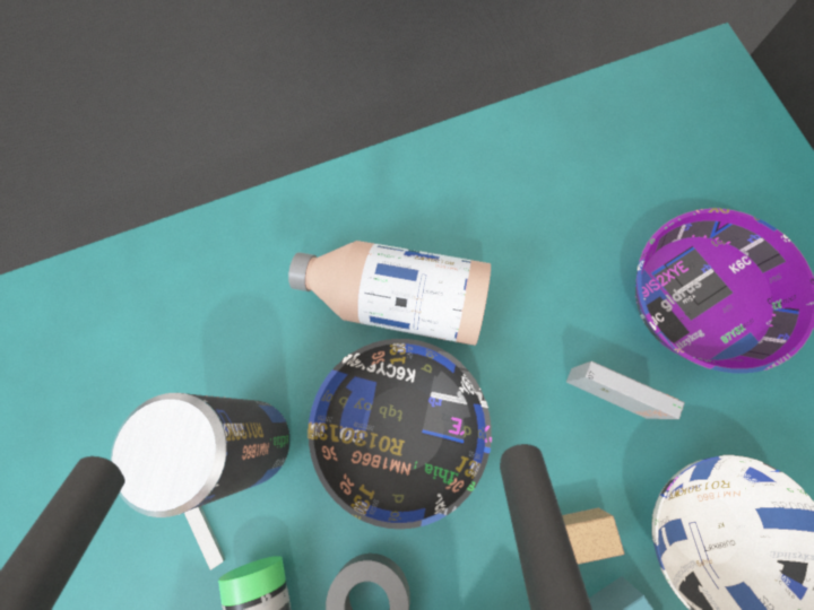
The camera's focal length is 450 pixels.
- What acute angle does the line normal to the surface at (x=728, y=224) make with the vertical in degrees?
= 70
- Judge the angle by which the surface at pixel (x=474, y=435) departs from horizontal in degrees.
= 57
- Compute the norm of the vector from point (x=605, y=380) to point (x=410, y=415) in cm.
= 14.6
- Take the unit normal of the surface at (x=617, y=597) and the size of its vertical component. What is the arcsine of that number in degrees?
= 0
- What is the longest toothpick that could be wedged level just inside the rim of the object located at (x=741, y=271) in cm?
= 12.3
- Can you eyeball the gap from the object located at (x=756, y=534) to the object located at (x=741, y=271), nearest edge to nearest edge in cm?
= 6.0
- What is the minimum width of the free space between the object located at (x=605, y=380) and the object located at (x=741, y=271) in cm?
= 3.6
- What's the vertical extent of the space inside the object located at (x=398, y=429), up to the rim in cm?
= 4.0
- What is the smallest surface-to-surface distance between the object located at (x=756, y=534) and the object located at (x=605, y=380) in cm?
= 2.9
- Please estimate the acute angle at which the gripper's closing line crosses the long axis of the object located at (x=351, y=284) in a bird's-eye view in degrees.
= 13
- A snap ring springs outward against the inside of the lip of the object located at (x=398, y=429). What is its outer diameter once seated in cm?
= 12.1
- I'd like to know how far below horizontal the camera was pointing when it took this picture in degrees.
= 76
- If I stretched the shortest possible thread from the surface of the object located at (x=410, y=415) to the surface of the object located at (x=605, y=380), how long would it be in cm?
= 7.0
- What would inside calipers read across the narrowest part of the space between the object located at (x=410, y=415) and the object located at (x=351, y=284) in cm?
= 0.8
